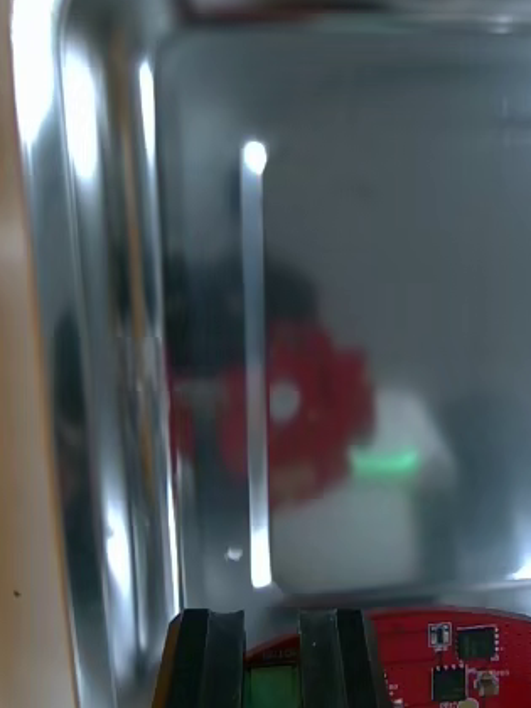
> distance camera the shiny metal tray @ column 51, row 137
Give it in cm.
14.7 cm
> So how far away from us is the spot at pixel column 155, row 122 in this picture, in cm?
17.3 cm
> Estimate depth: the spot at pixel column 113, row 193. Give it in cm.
17.2 cm
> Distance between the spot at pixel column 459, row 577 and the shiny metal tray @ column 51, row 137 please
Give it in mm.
180 mm
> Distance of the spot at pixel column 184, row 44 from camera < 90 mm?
no
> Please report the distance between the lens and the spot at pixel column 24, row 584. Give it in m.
0.212 m
